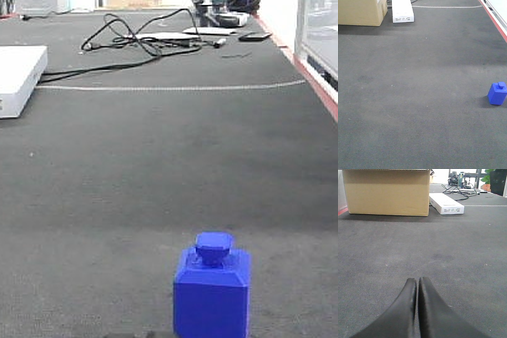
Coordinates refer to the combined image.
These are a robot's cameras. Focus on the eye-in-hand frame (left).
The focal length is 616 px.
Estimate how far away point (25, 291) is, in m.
0.519
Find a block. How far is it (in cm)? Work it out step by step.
Location: (213, 310)
Edges: (174, 306), (248, 306)
Size in pixels = 248 - 174 = 74 px
Actual size ≈ 4.6 cm
Distance from the camera = focal length × actual size / size in pixels = 616 × 4.6 / 74 = 38.3 cm
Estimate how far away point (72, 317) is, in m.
0.478
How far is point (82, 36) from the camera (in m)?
2.157
